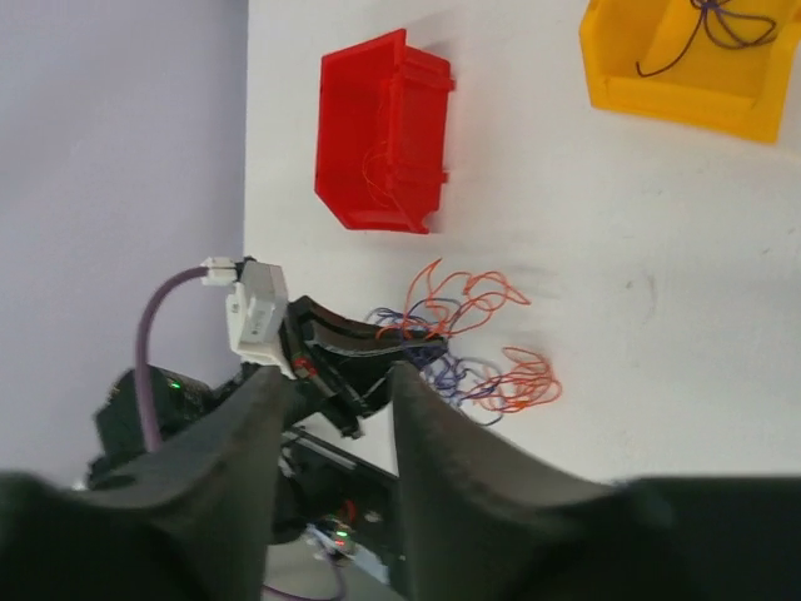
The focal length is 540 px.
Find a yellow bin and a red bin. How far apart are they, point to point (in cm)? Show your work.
Yellow bin: pixel (630, 30), depth ≈ 36.4 cm
Red bin: pixel (389, 190), depth ≈ 49.4 cm
Gap in the image plane ≈ 17.3 cm
Depth gap = 49.4 − 36.4 = 13.0 cm
Total distance = √(gap in the image plane² + depth gap²) = √(17.3² + 13.0²) = 21.6 cm
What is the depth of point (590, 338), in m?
0.429
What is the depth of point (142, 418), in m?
0.339
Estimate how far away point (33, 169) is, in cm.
71.8
